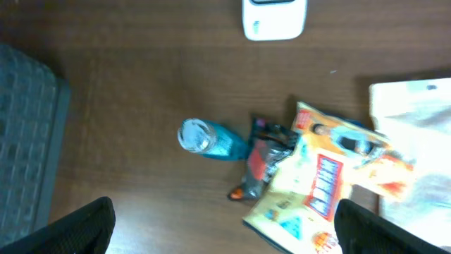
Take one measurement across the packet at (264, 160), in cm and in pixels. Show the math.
Physical size ≈ 11.9 cm
Opposite edges: (252, 199), (276, 125)
Apparent size = sqrt((276 - 252)^2 + (199 - 125)^2) = 78 px
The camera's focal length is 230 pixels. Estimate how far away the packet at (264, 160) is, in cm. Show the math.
Depth = focal length * physical size / apparent size = 230 * 11.9 / 78 = 35.1 cm
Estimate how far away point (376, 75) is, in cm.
35.1
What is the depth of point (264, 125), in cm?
37.0
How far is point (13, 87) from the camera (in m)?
0.350
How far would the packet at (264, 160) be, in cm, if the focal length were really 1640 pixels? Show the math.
Depth = focal length * physical size / apparent size = 1640 * 11.9 / 78 = 250.2 cm
